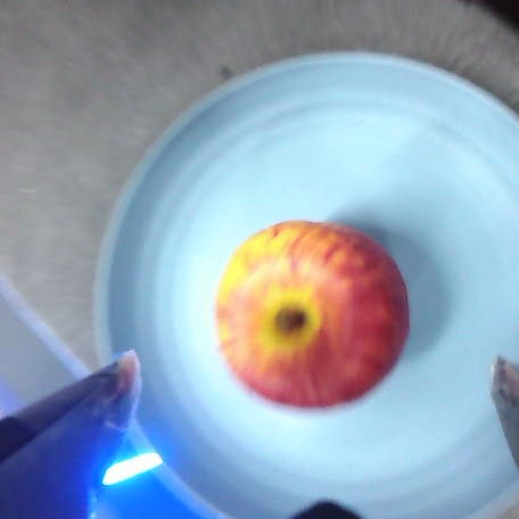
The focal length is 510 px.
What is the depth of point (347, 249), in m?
0.16
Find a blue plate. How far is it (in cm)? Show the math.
Pixel: (492, 205)
Edge pixels: (211, 500), (490, 95)
Apparent span = √((490 - 211)² + (500 - 95)²) = 492 px
Real span ≈ 20.1 cm
Depth = focal length · real span / apparent span = 510 · 20.1 / 492 = 20.8 cm
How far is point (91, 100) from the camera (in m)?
0.25
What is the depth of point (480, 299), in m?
0.21
